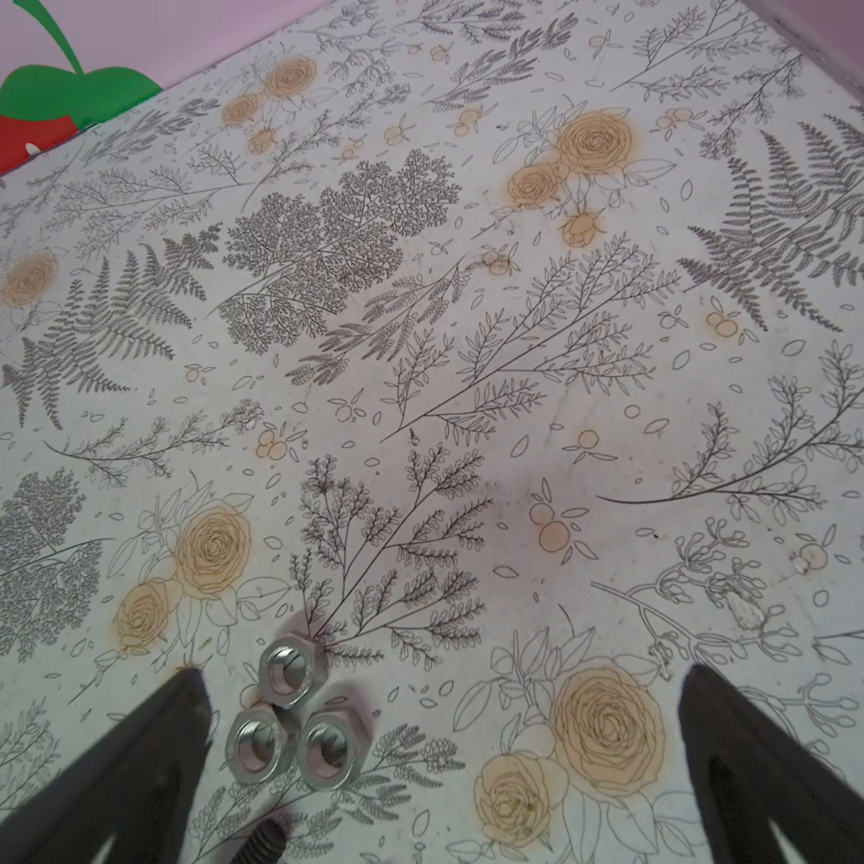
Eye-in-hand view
What would it take, sideways and vertically, for the arm to point at the silver nut at (335,739) (m)? Answer: left: 0.044, down: 0.100
In the approach direction, what's the distance between the fingertips and the silver nut at (335,739) (m)? Number only. Answer: 0.055
